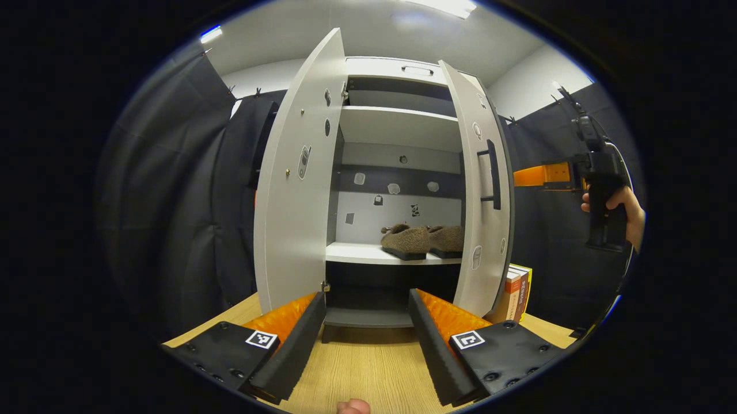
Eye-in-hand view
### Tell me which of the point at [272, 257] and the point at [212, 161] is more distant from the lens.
The point at [212, 161].

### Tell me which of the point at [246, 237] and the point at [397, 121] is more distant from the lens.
The point at [246, 237].

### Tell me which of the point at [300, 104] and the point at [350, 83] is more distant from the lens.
The point at [350, 83].

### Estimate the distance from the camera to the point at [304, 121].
21.5 centimeters.

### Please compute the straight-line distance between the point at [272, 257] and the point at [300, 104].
21.0 centimeters.

